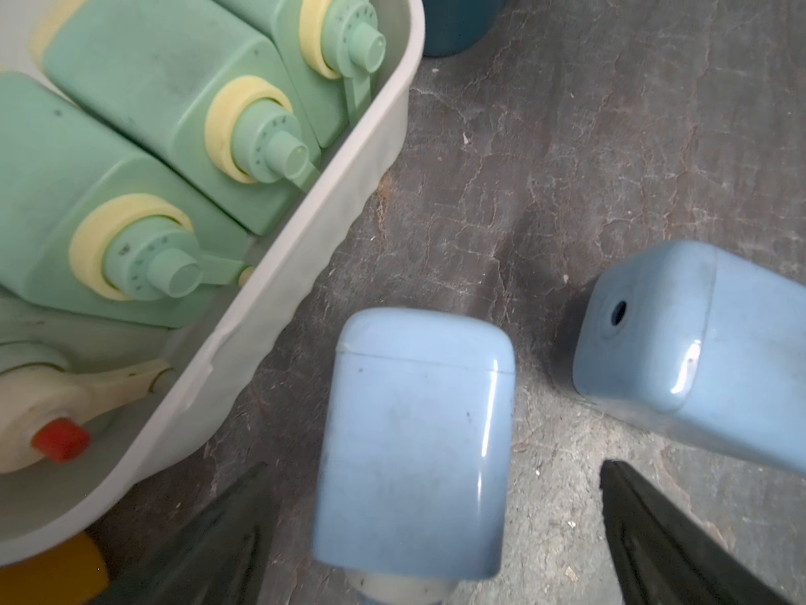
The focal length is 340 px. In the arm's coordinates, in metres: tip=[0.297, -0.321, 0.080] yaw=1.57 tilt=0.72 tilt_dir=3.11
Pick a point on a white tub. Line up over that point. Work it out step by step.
White tub: at (31, 520)
Where the gripper would land: (433, 484)
Gap right in the picture ≈ -0.114 m
Gap up in the picture ≈ -0.010 m
Picture right, in the arm's axes = (cos(yaw), sin(yaw)) = (cos(1.57), sin(1.57)) = (0.001, 1.000)
Picture up, in the arm's axes = (-sin(yaw), cos(yaw)) = (-1.000, 0.001)
Move = gap right × picture right + gap up × picture up = -0.114 × (0.001, 1.000) + (-0.010) × (-1.000, 0.001) = (0.010, -0.114) m
New position = tip + move = (0.297, -0.321) + (0.010, -0.114) = (0.307, -0.435) m
Distance to move = √(0.010² + (-0.114)²) = 0.114 m
Lined up already (within 0.02 m)? 0.114 ≥ 0.02, so no
